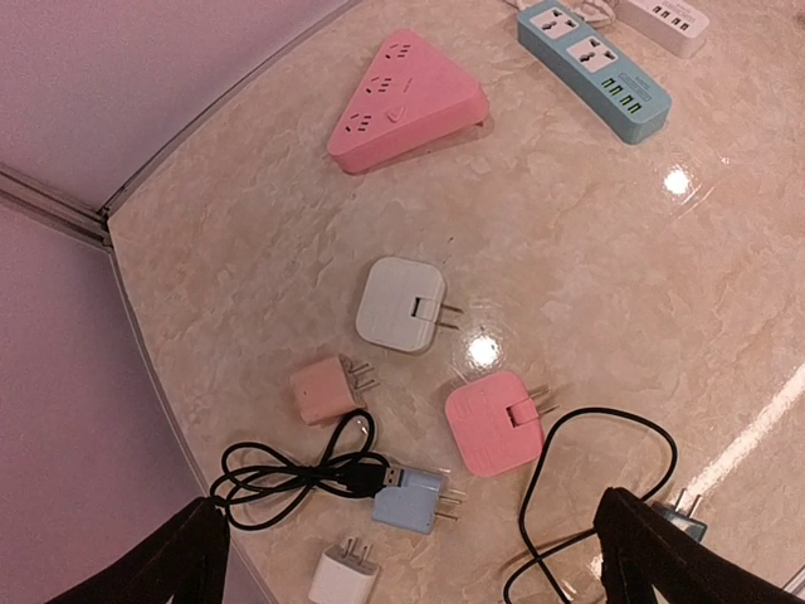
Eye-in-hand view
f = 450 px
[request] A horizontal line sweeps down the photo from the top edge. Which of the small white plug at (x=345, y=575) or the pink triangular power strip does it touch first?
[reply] the pink triangular power strip
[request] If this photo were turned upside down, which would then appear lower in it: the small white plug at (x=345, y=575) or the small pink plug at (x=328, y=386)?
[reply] the small pink plug
